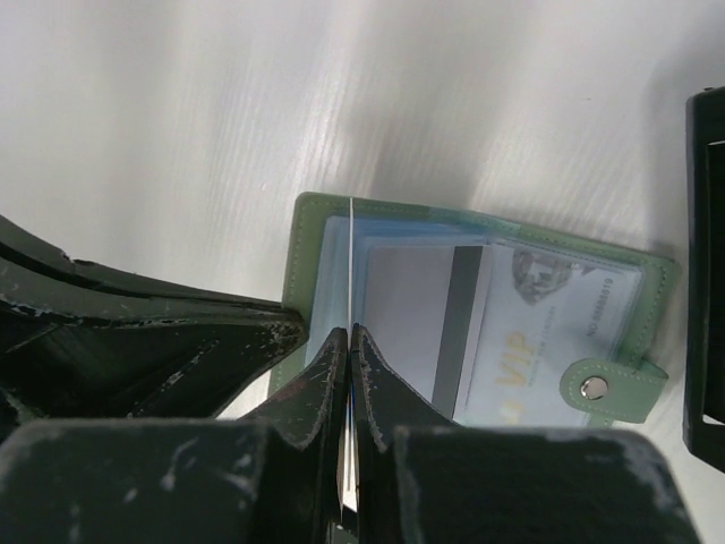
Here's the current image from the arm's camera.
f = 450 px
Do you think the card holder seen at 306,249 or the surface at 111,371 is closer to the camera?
The surface at 111,371.
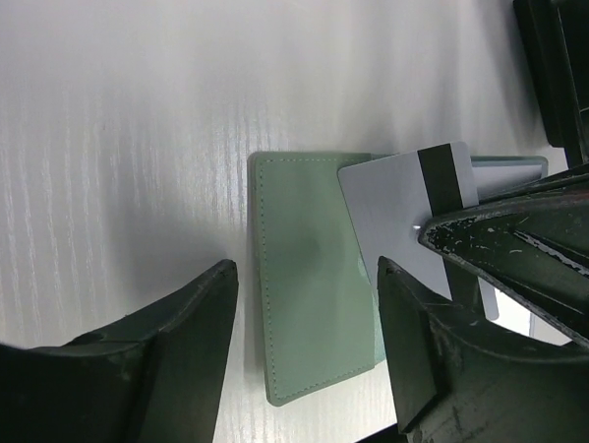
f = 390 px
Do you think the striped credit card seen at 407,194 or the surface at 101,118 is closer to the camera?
The surface at 101,118.
